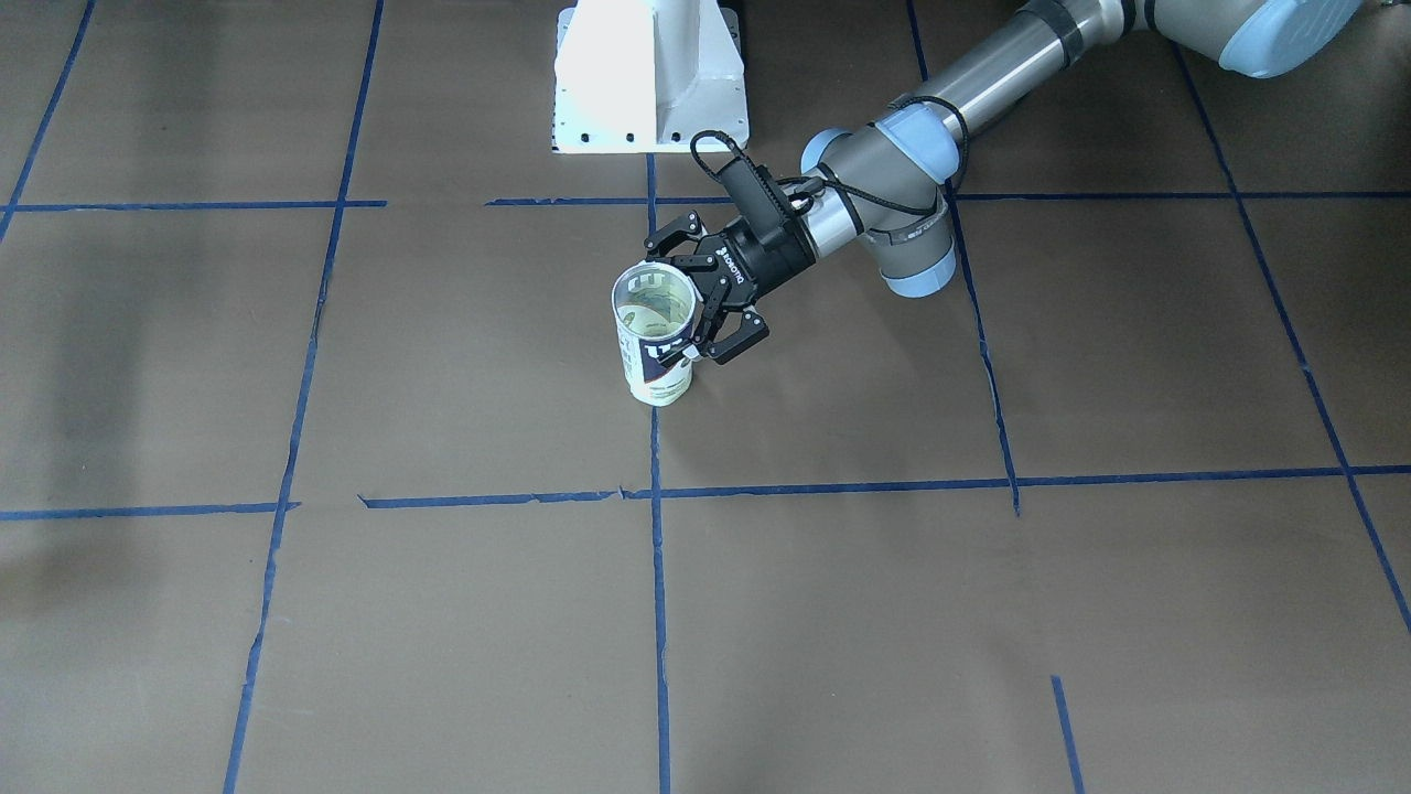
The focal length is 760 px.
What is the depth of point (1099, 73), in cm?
112.7
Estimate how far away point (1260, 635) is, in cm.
80.0
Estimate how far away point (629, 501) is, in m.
0.829
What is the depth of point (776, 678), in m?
0.759
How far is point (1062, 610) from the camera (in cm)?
80.4
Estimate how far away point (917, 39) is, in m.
1.136
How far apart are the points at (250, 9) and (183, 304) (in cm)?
49.9
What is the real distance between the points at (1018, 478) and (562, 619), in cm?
52.4
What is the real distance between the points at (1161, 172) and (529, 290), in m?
0.879
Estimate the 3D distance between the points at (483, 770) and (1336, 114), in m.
1.434
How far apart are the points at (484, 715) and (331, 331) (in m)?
0.472
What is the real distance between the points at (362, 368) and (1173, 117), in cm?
115.8
